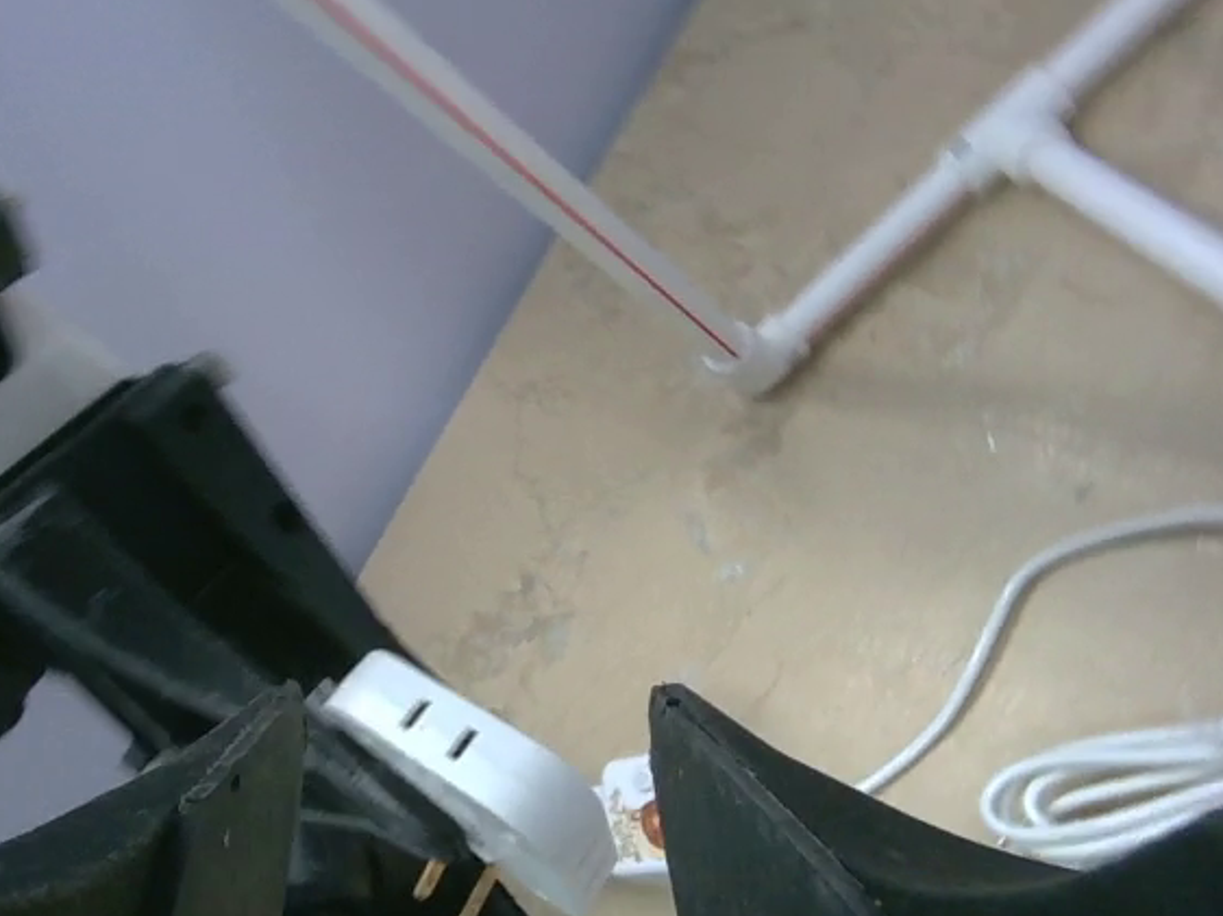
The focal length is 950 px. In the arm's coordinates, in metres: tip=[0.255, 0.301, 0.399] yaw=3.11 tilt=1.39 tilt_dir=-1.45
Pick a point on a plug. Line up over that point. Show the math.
Plug: at (490, 775)
Where the gripper would land: (1089, 897)
Offset right in the image ≈ -0.040 m
Offset up in the image ≈ -0.002 m
Image right, in the arm's axes = (cos(yaw), sin(yaw)) = (cos(3.11), sin(3.11)) = (-1.000, 0.032)
Image up, in the arm's axes = (-sin(yaw), cos(yaw)) = (-0.032, -1.000)
Move = offset right * image right + offset up * image up = -0.040 * (-1.000, 0.032) + (-0.002) * (-0.032, -1.000) = (0.040, 0.001) m
Target = tip + move = (0.255, 0.301) + (0.040, 0.001) = (0.295, 0.302) m
Distance to move = sqrt(0.040^2 + 0.001^2) = 0.040 m
Already lined up (within 0.02 m)? 0.040 >= 0.02, so no
